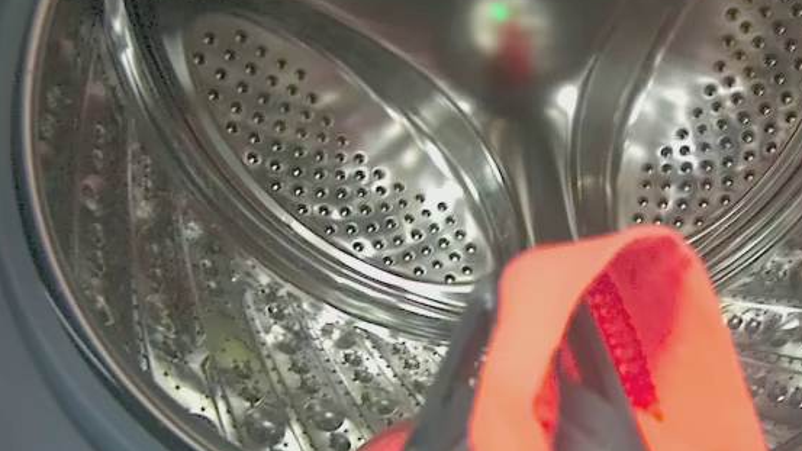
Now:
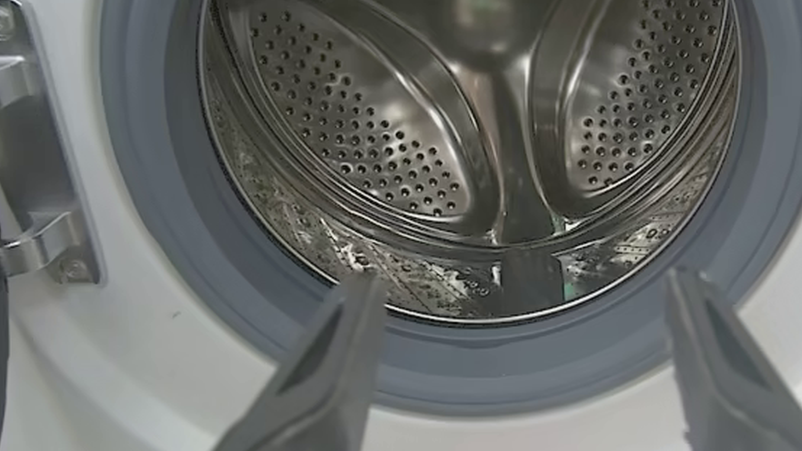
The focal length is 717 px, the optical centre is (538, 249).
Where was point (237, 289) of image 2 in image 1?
out of view
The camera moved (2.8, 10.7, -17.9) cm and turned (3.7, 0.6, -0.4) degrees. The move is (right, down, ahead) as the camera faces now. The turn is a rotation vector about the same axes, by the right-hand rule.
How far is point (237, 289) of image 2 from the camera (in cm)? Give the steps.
Match in image 1: out of view, so can't triangulate
Estimated depth ≈ 38.1 cm
